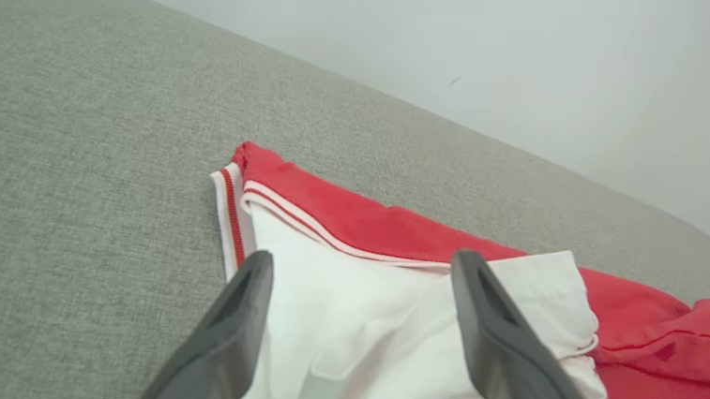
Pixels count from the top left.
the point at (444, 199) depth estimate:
292 mm
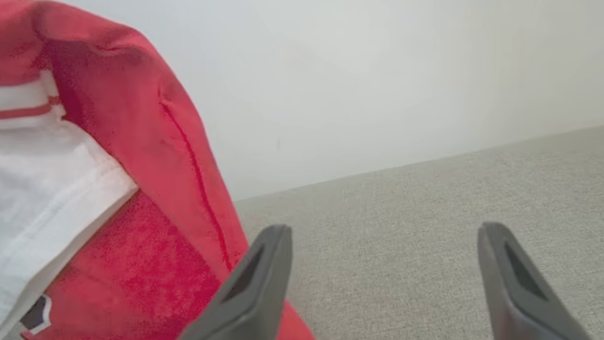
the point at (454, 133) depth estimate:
575 mm
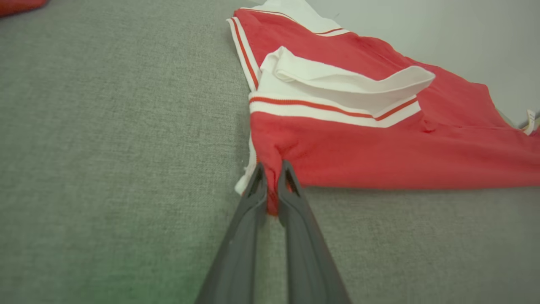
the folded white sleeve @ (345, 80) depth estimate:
157 mm
